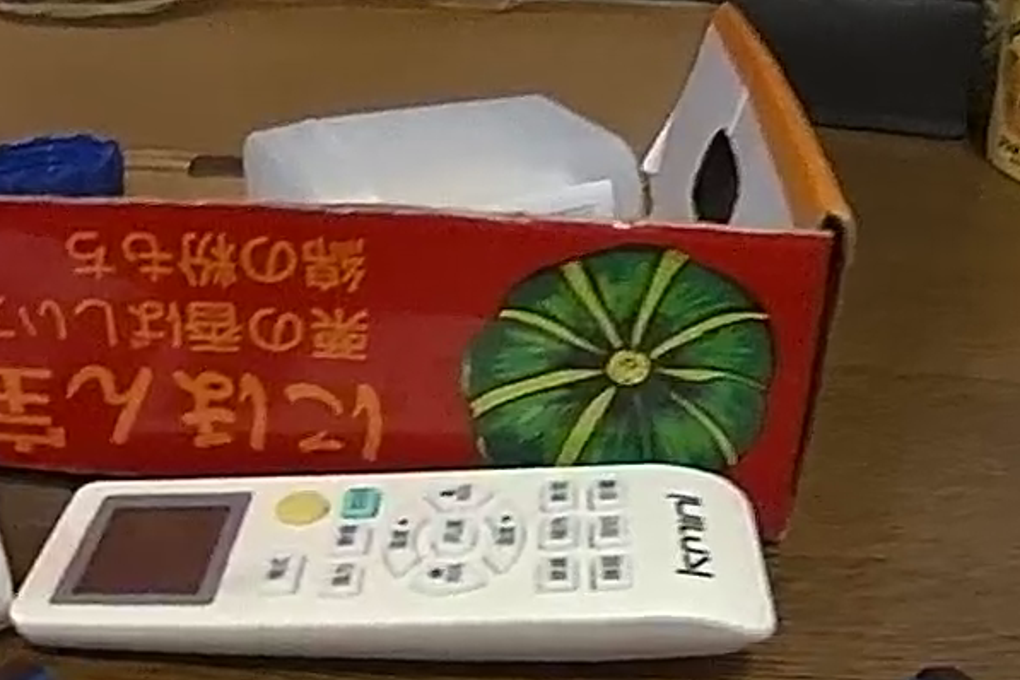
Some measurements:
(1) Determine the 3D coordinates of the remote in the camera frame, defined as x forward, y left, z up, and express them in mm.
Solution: (215, 7, -32)
